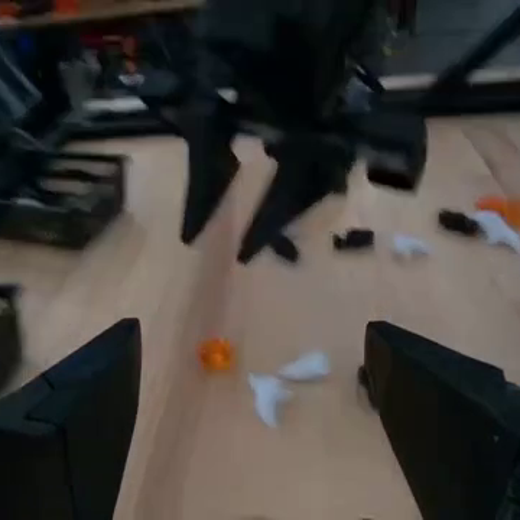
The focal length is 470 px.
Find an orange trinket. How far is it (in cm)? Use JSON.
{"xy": [217, 354], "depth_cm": 31.2}
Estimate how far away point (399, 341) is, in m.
0.096
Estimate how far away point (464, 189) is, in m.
0.451
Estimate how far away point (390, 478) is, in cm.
23.6
